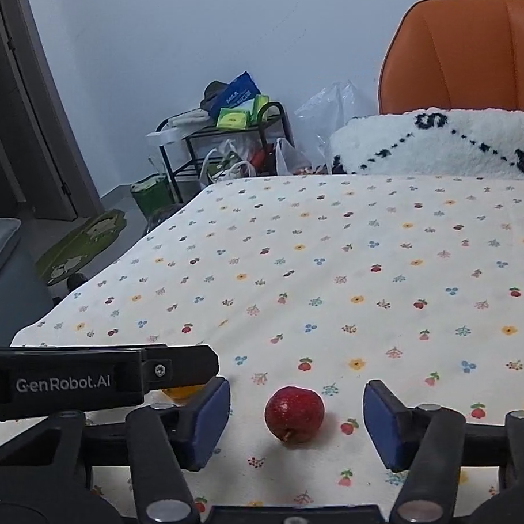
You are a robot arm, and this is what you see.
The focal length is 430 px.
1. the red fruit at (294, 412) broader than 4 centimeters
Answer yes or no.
no
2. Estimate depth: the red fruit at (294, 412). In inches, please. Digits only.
6.7
